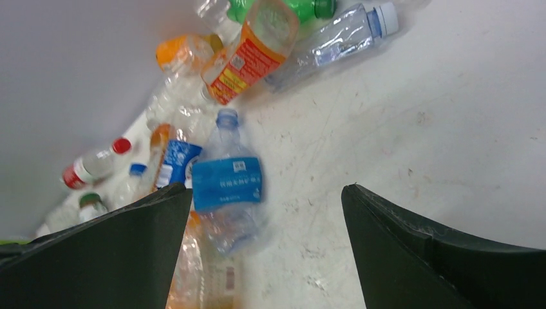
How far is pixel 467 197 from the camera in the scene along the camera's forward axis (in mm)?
239

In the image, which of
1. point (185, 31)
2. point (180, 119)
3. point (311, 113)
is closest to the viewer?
point (311, 113)

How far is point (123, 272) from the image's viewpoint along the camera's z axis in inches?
3.29

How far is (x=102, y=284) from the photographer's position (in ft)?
0.238

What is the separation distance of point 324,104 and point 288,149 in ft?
0.237

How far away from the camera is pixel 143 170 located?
50.9cm

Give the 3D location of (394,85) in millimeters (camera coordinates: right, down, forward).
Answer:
(134, -75, 302)

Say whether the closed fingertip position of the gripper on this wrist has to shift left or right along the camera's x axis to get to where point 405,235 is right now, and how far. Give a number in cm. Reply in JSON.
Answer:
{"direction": "right", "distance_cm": 4.3}

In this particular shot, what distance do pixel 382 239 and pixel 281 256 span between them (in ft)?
0.815

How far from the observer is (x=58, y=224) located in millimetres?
592

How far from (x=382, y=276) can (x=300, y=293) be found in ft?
0.758

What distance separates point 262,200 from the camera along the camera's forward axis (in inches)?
14.35

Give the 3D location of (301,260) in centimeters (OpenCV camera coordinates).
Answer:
(3.4, 11.9, 31.2)

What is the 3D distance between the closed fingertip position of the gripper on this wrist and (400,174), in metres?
0.182

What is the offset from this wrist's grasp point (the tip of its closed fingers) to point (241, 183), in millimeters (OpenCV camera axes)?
(-35, 19, 203)

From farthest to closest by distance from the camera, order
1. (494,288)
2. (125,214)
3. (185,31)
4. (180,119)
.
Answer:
1. (185,31)
2. (180,119)
3. (125,214)
4. (494,288)

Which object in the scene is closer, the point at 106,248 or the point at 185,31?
the point at 106,248

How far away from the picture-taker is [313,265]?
30.2 cm

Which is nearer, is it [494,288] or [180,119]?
[494,288]

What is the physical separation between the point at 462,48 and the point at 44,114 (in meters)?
0.679

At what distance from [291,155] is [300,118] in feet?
0.162

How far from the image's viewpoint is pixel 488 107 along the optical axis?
24.7cm

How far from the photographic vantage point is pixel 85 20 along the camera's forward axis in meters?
0.438

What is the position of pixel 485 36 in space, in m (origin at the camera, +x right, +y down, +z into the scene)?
(0.204, -0.112, 0.263)

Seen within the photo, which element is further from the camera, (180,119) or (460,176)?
(180,119)

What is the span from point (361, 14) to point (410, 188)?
194 millimetres

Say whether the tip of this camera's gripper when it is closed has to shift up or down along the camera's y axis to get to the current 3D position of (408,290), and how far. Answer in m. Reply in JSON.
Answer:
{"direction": "down", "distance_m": 0.021}
